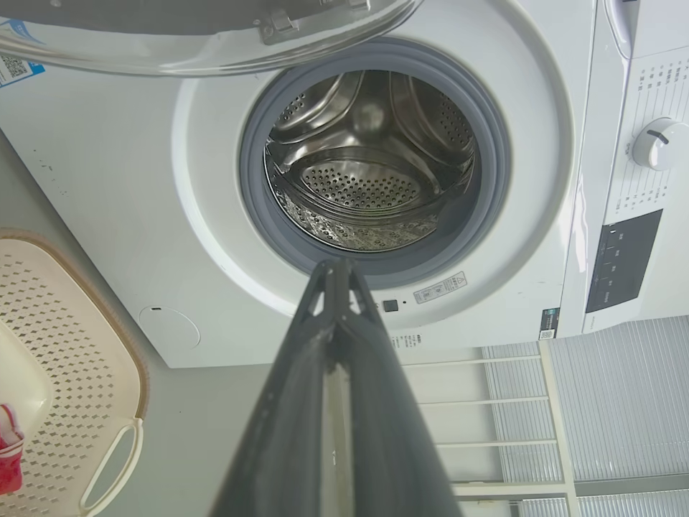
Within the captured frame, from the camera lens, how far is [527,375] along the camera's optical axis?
1.79 meters

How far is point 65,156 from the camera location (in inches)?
17.69

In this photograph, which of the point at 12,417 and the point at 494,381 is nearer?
the point at 12,417

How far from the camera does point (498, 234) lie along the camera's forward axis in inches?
18.75

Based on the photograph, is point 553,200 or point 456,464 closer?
point 553,200

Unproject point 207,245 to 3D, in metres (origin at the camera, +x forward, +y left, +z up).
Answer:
(0.512, 0.199, 0.019)

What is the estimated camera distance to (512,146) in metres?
0.41

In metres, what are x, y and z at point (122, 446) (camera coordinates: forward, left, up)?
(0.438, 0.280, -0.238)

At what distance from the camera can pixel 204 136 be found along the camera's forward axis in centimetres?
43.2

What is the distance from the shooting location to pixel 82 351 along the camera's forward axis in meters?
0.46

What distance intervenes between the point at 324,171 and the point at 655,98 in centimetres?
60.9

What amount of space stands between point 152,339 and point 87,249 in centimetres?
20.4

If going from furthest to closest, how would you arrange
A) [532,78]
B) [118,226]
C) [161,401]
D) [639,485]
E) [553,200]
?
[639,485]
[161,401]
[118,226]
[553,200]
[532,78]

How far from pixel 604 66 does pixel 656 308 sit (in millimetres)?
427

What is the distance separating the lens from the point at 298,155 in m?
0.83

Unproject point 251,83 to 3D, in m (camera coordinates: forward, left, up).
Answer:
(0.392, 0.106, 0.199)

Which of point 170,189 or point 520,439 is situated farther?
point 520,439

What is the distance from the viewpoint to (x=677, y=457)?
61.07 inches

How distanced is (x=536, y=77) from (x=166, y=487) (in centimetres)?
90.2

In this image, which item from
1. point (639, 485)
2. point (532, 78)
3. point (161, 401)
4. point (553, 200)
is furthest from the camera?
point (639, 485)

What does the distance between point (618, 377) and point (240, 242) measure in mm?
1969

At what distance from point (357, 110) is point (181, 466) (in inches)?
33.03

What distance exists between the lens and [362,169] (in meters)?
0.81
